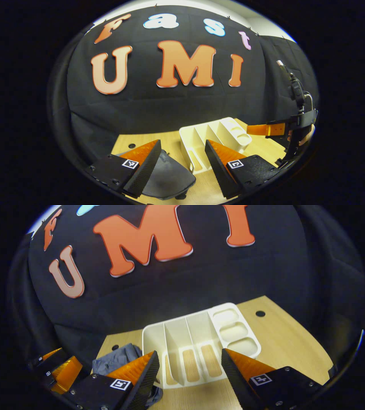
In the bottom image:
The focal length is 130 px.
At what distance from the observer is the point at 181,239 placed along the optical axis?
381mm

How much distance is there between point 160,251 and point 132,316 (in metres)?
0.39

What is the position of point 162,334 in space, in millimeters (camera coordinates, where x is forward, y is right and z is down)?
(444, -74, 114)

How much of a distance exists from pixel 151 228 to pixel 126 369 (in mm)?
455

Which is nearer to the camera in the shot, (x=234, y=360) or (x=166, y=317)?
(x=234, y=360)

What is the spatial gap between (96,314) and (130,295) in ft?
0.84

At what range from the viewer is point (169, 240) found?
1.234 ft

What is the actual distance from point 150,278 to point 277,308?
2.184 ft

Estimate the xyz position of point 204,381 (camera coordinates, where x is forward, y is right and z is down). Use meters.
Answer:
(0.344, 0.073, 0.292)

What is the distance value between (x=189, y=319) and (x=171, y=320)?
6.3 cm

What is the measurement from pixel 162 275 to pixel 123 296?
212 mm

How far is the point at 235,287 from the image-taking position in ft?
1.83

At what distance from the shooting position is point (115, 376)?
0.274 ft

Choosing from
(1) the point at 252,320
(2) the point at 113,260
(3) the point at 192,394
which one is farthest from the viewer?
(1) the point at 252,320

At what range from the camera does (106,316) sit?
570mm

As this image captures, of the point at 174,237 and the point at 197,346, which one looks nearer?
the point at 174,237

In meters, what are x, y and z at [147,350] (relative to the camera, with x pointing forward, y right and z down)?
(0.384, -0.120, 0.167)

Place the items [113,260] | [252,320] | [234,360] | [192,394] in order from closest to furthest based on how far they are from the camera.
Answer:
[234,360]
[192,394]
[113,260]
[252,320]

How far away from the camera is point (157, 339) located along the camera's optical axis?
1.481ft

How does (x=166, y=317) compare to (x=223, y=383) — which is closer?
(x=223, y=383)

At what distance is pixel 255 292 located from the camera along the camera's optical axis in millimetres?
592

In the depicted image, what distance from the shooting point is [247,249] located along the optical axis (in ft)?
1.40

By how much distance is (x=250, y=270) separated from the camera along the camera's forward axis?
19.63 inches
